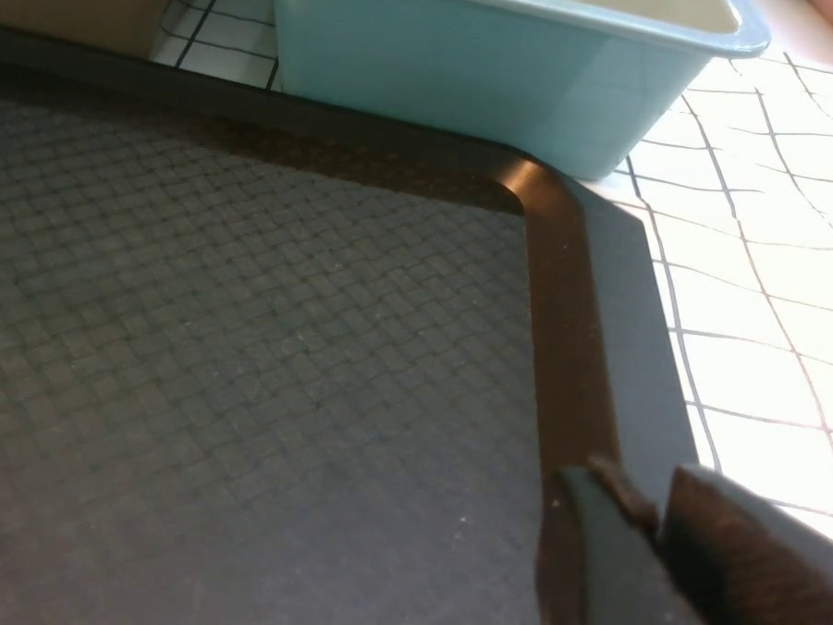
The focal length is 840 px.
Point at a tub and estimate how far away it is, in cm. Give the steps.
Location: (545, 68)
Endpoints: (280, 68), (701, 68)
Apparent size = 701 - 280 = 421 px
True size ≈ 16.1 cm
Distance = focal length * true size / apparent size = 840 * 16.1 / 421 = 32.1 cm
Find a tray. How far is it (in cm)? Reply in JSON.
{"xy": [184, 335], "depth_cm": 25.8}
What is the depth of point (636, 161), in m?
0.37
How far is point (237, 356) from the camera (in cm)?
25.4
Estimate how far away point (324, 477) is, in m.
0.23
